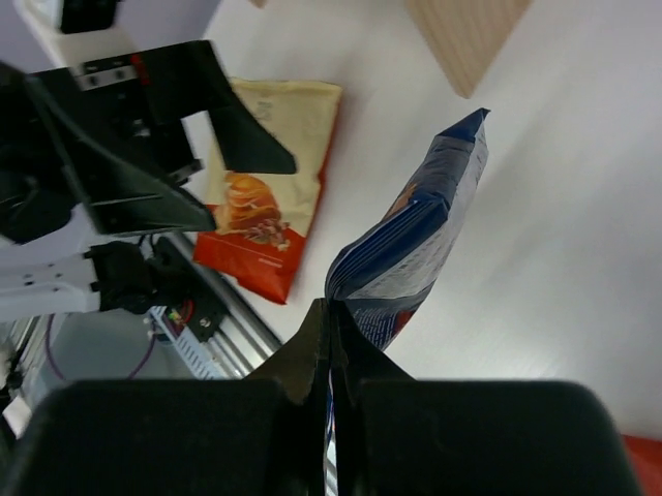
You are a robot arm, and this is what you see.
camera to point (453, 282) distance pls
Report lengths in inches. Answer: Approx. 16.7 inches.
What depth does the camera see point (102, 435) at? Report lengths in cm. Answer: Approx. 3.1 centimetres.
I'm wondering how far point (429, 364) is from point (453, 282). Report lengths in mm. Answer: Approx. 90 millimetres.
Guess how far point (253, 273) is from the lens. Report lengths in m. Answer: Approx. 0.521 metres.
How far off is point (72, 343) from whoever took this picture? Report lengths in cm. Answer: Approx. 79.8 centimetres.
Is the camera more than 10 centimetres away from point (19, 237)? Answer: Yes.
